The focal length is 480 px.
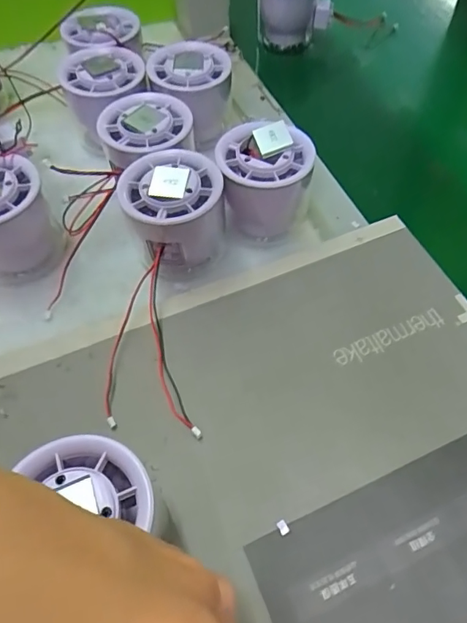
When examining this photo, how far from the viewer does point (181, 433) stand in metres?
0.244

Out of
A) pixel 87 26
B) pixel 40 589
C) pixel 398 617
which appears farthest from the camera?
pixel 87 26

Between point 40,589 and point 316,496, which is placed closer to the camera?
point 40,589

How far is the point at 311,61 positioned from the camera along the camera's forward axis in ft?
1.733

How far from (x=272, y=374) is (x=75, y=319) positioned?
0.118m

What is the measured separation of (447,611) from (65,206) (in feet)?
0.944

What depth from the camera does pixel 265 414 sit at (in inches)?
9.75

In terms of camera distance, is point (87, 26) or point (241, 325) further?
point (87, 26)

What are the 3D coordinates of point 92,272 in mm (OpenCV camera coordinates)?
(-88, -24, 308)

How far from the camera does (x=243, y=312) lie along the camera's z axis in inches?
10.91

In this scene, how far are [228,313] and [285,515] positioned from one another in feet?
0.366

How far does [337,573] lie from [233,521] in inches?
1.97

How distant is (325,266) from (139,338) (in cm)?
11.8

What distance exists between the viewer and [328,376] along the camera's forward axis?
255 mm

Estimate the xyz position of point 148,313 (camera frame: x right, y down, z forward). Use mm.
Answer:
(-48, 1, 278)

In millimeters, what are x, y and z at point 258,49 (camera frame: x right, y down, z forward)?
(27, -279, 514)

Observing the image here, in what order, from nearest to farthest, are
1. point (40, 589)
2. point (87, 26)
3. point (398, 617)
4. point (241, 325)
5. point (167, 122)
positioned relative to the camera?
point (40, 589), point (398, 617), point (241, 325), point (167, 122), point (87, 26)

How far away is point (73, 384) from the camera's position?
267 millimetres

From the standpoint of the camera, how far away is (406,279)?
0.281 metres

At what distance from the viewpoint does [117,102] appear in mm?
312

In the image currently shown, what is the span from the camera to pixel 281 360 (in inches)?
10.31

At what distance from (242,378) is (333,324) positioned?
5.9 centimetres

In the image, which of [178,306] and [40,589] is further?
[178,306]
